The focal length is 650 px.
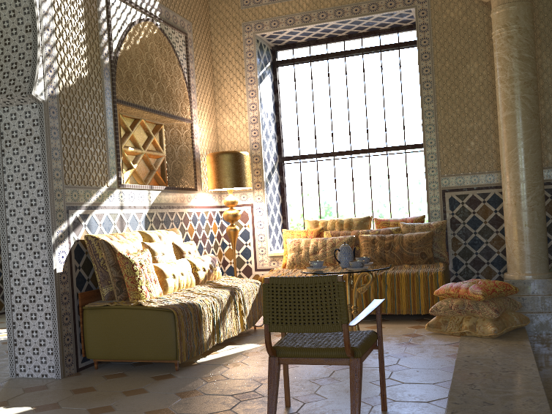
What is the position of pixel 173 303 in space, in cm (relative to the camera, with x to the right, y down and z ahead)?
(-118, 111, 738)

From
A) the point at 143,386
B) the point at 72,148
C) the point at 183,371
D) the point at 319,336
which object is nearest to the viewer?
the point at 319,336

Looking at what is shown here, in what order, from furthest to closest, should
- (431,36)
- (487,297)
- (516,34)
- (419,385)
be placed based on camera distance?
(431,36), (516,34), (487,297), (419,385)

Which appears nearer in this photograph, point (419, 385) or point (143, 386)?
point (419, 385)

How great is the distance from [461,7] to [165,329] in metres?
7.14

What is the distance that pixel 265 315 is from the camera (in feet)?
16.0

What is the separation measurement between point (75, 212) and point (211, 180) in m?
3.48

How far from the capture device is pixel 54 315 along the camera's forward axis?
7.11 metres

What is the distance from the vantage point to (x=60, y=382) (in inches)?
275

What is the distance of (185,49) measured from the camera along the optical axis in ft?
35.7

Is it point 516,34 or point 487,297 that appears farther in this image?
point 516,34

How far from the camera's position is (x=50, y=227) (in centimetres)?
712

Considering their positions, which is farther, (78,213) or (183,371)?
(78,213)

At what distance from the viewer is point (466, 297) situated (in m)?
8.34

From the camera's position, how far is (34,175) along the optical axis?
7.21 metres

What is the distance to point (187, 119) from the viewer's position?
1070 centimetres

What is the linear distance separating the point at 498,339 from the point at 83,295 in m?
5.05

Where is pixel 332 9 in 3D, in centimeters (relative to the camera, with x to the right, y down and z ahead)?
(96, -340, 1127)

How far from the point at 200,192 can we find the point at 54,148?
155 inches

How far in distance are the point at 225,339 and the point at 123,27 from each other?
14.8 feet

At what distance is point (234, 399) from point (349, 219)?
5.53 metres

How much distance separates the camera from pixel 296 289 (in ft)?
15.7

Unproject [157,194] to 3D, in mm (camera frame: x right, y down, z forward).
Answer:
(-1759, -190, 9596)
